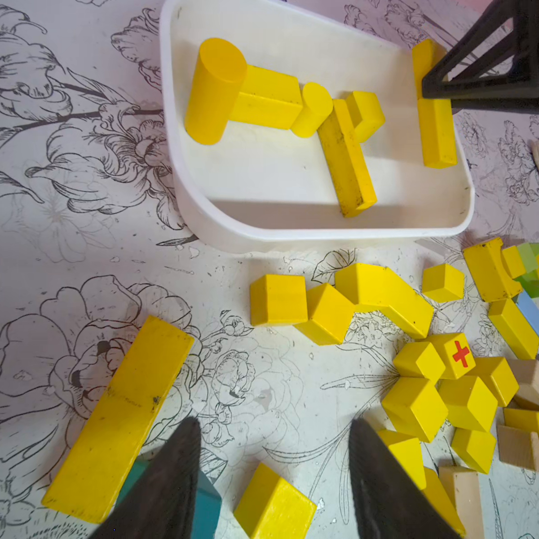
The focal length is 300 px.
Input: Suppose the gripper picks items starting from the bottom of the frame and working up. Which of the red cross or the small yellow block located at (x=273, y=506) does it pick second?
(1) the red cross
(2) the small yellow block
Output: (1) the red cross
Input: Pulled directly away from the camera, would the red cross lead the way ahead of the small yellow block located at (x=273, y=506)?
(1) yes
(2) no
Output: (1) yes
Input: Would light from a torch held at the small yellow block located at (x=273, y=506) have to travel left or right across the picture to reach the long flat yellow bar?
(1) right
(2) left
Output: (2) left
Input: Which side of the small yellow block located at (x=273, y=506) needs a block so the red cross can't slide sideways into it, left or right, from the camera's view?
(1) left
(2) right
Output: (2) right
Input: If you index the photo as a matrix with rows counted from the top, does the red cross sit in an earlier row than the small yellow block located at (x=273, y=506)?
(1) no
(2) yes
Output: (2) yes
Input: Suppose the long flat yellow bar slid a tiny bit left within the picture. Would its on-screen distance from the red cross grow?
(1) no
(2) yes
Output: (2) yes
